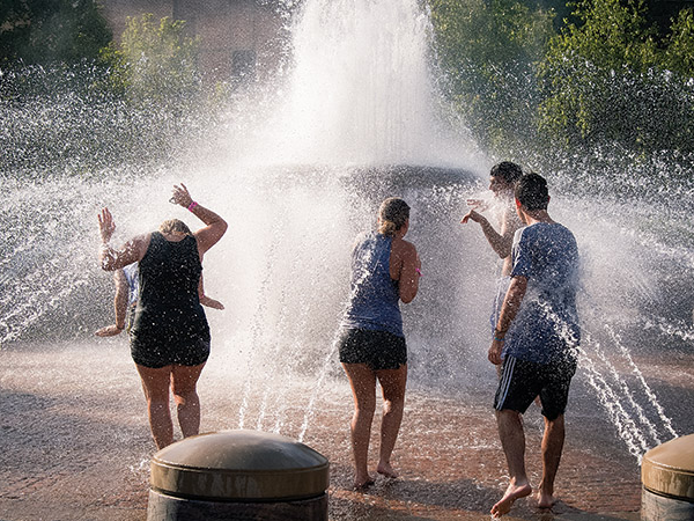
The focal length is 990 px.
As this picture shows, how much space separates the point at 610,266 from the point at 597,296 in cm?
137

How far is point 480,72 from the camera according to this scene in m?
29.9

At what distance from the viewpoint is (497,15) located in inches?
1255

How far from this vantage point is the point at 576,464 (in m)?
6.55

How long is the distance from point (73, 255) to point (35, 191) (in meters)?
3.19

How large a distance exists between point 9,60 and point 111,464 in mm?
23594

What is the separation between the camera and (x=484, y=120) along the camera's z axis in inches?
1119

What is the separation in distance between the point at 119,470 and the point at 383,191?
5.10m

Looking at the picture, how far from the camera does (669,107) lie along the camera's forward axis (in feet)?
75.5

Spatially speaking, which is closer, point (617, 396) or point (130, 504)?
point (130, 504)

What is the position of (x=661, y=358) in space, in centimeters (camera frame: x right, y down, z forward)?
(399, 124, 1263)

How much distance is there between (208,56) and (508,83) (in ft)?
95.5

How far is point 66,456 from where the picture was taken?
6.46m

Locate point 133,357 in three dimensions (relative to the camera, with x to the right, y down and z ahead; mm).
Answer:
(-1266, 573, 5884)

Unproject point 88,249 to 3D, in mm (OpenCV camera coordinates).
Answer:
(-4738, -201, 18177)

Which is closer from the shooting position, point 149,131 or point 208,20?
point 149,131

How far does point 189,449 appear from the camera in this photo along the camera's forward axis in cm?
350

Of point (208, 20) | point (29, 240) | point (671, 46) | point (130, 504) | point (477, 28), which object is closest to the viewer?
point (130, 504)

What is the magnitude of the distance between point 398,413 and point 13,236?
700 inches

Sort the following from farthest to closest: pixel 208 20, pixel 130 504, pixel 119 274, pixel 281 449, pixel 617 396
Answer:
1. pixel 208 20
2. pixel 617 396
3. pixel 119 274
4. pixel 130 504
5. pixel 281 449

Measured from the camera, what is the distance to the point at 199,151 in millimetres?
29474

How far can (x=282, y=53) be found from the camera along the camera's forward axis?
5424 cm
